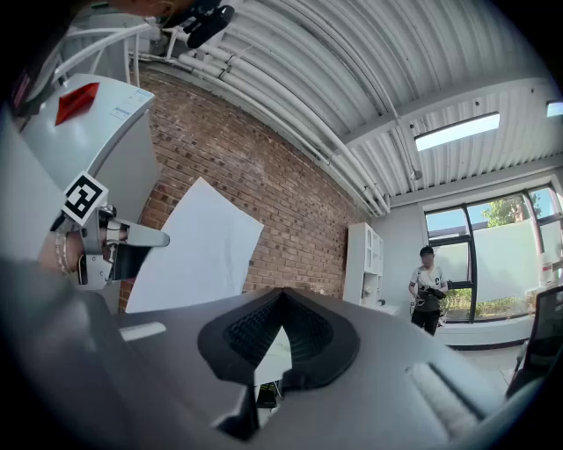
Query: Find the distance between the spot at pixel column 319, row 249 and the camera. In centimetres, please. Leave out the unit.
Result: 146
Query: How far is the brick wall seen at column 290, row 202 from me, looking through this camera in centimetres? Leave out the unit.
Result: 130
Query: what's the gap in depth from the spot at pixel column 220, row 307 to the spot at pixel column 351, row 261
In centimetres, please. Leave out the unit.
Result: 154
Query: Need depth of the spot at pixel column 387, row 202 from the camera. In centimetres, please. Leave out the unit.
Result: 229
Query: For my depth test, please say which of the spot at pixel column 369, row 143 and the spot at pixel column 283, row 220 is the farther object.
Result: spot at pixel column 369, row 143
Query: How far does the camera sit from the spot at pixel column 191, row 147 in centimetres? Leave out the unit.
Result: 79
